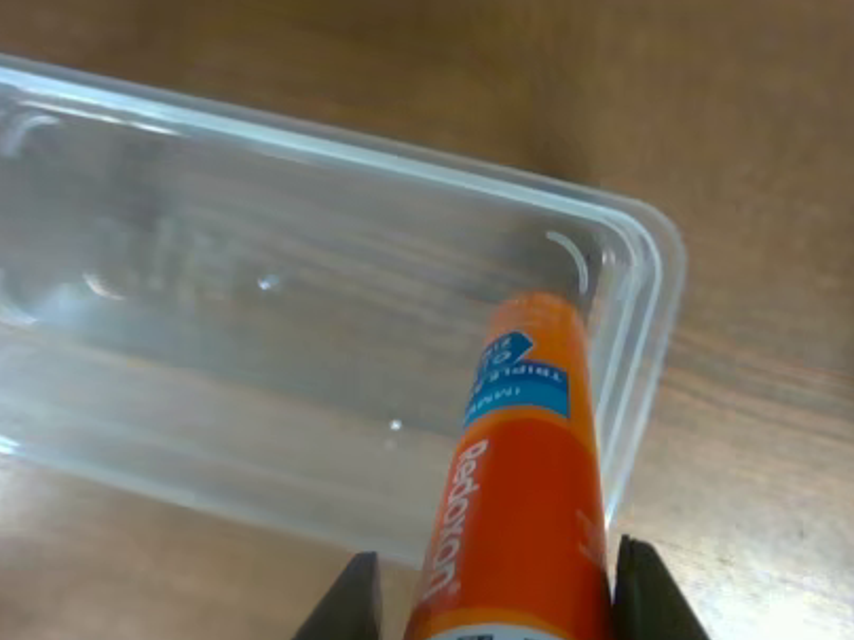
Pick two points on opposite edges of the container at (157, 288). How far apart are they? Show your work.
True size ~ 19.9 cm
Edge pixels: (156, 495), (244, 110)
Size in pixels = sqrt((244 - 156)**2 + (495 - 110)**2) = 395 px
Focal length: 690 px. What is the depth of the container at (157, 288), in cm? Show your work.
Depth = focal length * true size / size in pixels = 690 * 19.9 / 395 = 34.8 cm
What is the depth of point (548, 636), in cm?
8.0
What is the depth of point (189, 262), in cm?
33.0
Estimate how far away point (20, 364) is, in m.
0.350
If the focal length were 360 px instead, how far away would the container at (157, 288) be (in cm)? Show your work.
Depth = focal length * true size / size in pixels = 360 * 19.9 / 395 = 18.1 cm
